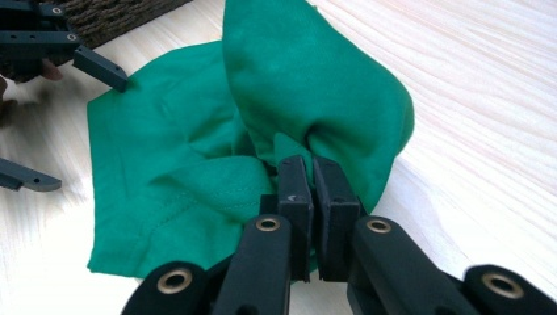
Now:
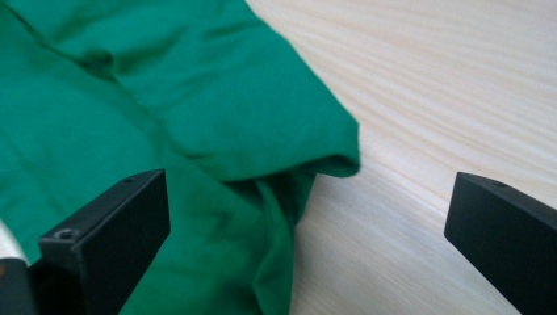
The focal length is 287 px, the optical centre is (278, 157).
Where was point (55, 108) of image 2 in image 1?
[192, 216]
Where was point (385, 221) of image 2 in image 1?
out of view
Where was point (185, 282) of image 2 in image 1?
out of view
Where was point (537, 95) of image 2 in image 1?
out of view
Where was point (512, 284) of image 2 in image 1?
on the gripper
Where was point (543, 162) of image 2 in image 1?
out of view
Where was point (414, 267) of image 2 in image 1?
out of view
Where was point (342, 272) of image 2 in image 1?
out of view
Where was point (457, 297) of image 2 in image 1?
out of view
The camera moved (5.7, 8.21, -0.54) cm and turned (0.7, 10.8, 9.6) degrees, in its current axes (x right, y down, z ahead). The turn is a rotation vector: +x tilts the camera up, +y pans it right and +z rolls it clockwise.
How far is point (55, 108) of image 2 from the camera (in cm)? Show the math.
Match in image 1: (192, 216)
Lens distortion: small
With the camera's turn undone = (192, 216) rotated by (-0.7, -10.8, -9.6) degrees = (141, 244)
Parallax in y = 244 - 108 = 136 px
Pixels from centre = 244 - 157 = 87 px
Depth = (focal length × move down - pixels from centre × move ahead) / parallax = (287 × 8.21 - 87 × (-0.54)) / 136 = (2356.27 - (-46.98)) / 136 = 2403.25 / 136 = 17.7 cm
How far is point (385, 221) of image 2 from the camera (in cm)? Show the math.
Match in image 1: out of view, so can't triangulate
Estimated depth ≈ 13.4 cm
